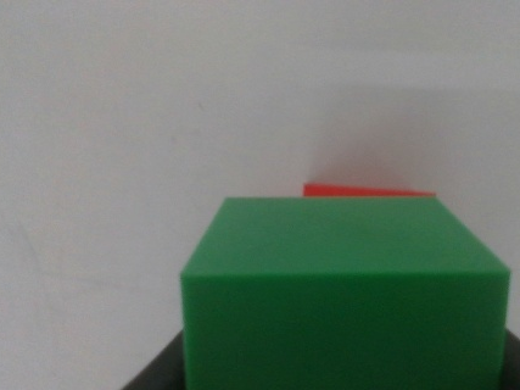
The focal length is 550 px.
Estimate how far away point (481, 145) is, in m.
0.243
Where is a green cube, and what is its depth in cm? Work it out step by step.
Location: (345, 288)
Opposite edges: (184, 318), (504, 318)
Size in the image = 504 − 184 = 320 px
Physical size ≈ 5.5 cm
Distance = focal length × physical size ÷ size in the image = 550 × 5.5 ÷ 320 = 9.5 cm
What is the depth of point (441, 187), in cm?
24.5
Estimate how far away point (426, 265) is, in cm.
9.6
